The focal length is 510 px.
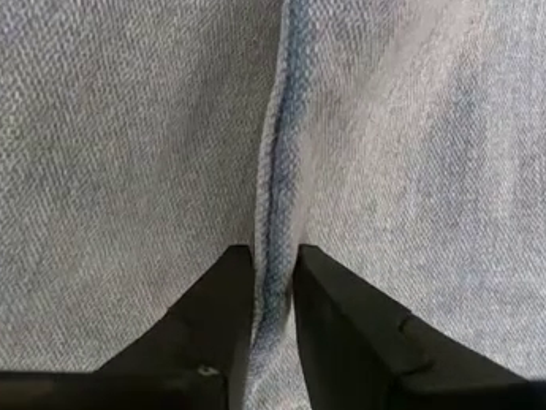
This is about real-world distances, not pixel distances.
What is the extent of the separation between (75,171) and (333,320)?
5.7 centimetres

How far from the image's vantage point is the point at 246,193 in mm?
116

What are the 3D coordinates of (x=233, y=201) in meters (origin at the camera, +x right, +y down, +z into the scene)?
(-0.009, -0.001, 0.116)

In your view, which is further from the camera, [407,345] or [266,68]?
[266,68]

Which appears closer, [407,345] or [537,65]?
[407,345]

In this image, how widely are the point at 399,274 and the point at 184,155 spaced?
0.065 m

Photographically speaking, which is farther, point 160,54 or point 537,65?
point 537,65

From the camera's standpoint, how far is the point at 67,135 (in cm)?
9.5

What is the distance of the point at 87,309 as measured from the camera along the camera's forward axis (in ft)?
0.353

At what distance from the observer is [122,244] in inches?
4.26

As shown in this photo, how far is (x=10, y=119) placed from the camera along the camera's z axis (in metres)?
0.087

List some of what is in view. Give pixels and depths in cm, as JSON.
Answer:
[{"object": "light blue denim", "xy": [276, 190], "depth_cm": 10.2}]

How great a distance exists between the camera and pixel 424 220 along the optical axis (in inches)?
5.40

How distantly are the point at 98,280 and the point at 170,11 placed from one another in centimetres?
5.8

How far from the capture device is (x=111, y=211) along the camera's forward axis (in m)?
0.105

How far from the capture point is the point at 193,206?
113 mm

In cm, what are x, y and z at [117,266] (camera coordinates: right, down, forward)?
(-3.4, 1.3, 10.9)
